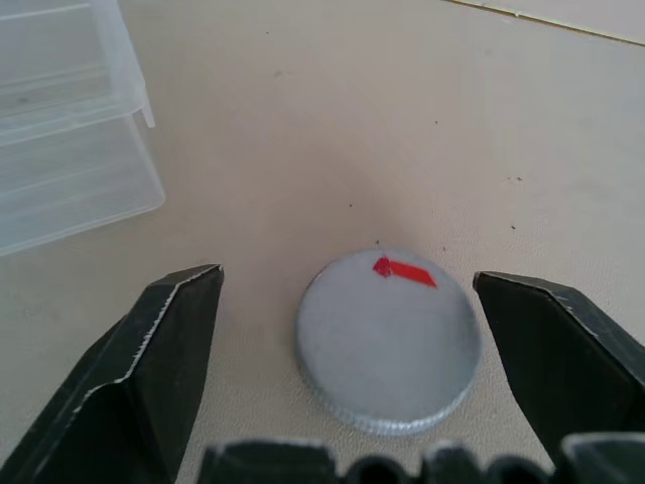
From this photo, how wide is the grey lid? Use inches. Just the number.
1.8
